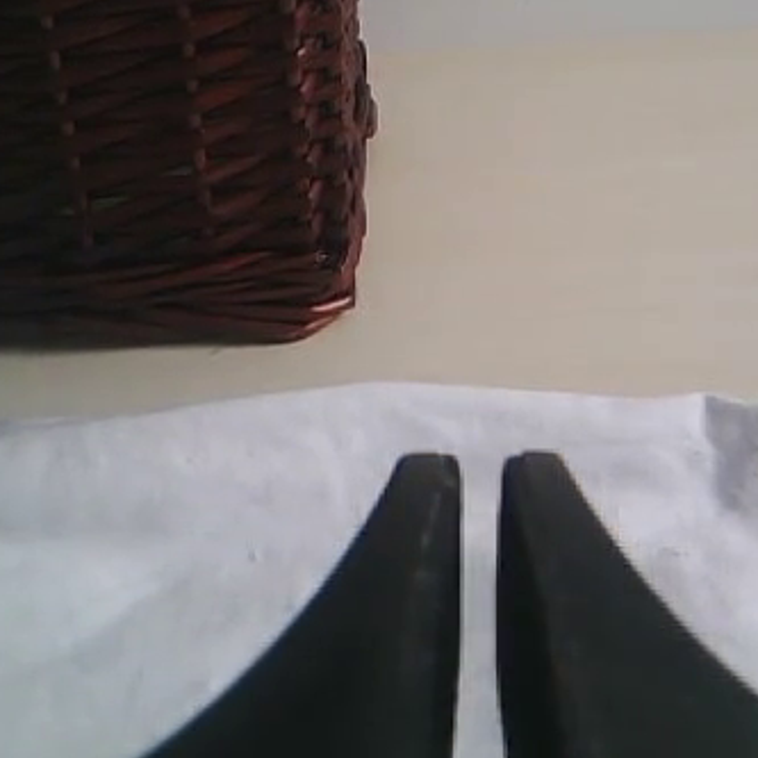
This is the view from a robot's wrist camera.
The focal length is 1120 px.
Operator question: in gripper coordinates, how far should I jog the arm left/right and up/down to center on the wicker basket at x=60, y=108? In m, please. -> 0.142 metres left, 0.029 metres down.
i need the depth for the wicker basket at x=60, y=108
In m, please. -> 0.397 metres.
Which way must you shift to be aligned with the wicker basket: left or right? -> Left.
